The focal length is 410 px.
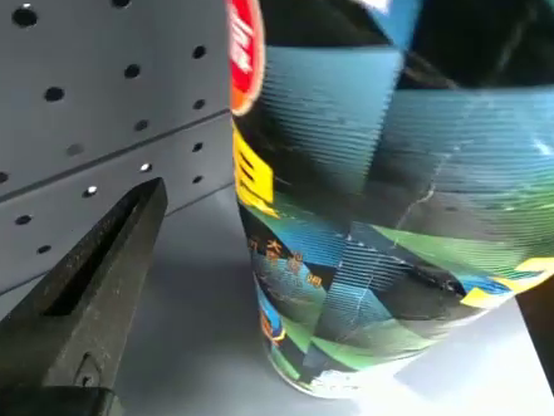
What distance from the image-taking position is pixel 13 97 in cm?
12.2

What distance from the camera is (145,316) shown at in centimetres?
17.8

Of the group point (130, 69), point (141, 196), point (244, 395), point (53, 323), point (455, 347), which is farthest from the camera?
point (455, 347)

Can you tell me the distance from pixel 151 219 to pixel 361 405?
0.422 feet

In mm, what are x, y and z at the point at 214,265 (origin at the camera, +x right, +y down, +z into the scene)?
(-29, 27, 196)

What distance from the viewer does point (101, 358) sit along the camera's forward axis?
8.8 cm

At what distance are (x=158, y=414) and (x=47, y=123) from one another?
0.113 metres

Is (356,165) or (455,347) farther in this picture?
(455,347)

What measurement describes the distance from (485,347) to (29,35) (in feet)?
0.765

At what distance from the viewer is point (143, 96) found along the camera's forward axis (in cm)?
15.0

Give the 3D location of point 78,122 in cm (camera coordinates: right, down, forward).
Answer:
(-6.6, -2.9, 14.2)

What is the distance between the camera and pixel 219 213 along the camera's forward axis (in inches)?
8.32

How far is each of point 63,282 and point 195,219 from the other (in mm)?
120

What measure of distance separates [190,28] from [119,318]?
0.316 feet

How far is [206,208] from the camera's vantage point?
0.211 meters

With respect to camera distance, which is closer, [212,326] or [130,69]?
[130,69]

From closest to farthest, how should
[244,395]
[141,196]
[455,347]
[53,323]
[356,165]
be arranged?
[356,165]
[53,323]
[141,196]
[244,395]
[455,347]

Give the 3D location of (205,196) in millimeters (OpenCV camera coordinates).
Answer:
(-36, -6, 214)

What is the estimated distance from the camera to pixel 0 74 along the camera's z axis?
11.6cm

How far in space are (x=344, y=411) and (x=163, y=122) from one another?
144 mm

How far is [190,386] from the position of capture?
167 mm

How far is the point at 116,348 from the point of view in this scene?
0.311 ft

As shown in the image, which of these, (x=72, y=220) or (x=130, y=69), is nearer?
(x=130, y=69)
